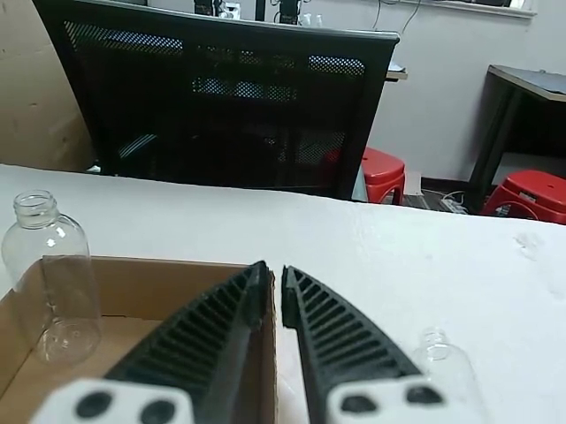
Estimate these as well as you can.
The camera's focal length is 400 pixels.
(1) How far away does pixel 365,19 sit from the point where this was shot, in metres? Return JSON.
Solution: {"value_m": 1.85}
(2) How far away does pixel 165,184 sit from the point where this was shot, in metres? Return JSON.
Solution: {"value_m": 0.47}
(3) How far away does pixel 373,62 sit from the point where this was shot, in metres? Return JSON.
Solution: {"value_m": 0.48}
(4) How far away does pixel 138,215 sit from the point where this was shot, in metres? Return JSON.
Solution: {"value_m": 0.41}
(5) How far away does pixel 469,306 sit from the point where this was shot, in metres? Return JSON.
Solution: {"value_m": 0.34}
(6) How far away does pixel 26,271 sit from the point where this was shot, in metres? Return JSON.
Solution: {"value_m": 0.21}
